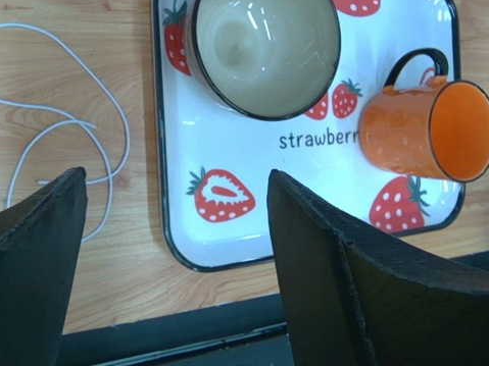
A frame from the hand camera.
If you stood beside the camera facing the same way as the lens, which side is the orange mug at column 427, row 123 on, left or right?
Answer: right
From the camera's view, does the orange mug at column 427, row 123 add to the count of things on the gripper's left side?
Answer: no
